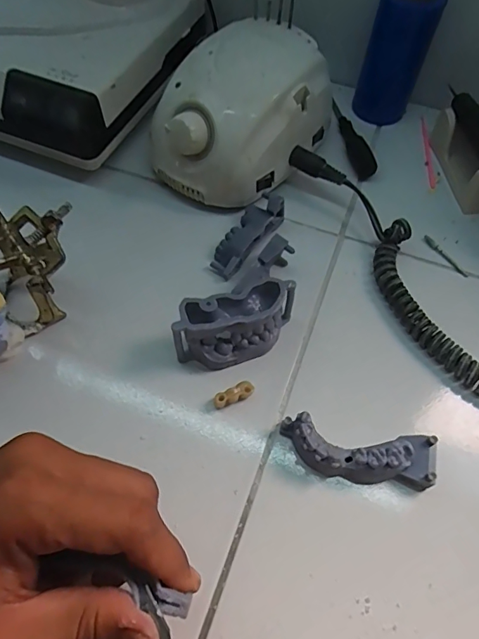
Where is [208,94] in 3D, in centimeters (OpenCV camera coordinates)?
(-2.2, -16.0, 32.6)

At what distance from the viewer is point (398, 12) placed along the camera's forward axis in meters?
0.36

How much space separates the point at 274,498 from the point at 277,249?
161mm

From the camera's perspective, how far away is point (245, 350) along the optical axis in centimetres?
29.4

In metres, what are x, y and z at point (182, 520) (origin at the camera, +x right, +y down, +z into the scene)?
(-0.032, 0.111, 0.253)

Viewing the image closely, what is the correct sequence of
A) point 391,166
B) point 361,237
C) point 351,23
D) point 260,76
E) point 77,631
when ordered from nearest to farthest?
point 77,631 < point 260,76 < point 361,237 < point 391,166 < point 351,23

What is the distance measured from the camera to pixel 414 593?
0.24m

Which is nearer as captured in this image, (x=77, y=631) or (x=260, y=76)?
(x=77, y=631)

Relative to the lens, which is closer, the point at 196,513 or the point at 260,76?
the point at 196,513

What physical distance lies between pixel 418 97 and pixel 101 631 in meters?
0.48

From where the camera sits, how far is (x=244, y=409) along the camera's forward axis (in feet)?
0.94

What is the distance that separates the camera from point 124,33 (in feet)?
1.20

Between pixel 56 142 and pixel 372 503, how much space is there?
13.08 inches

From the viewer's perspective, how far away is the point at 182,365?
0.983ft

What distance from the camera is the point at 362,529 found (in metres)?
0.25

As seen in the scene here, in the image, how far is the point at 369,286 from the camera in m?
0.33

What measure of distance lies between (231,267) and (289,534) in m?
0.18

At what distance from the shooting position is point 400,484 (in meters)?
0.27

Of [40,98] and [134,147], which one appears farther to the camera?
[134,147]

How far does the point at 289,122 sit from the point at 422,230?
13.2 centimetres

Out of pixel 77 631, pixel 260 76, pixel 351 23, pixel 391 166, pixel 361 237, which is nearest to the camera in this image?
pixel 77 631

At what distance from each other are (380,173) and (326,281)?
0.412 ft

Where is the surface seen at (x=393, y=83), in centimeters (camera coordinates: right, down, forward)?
(13.3, -20.3, 39.5)
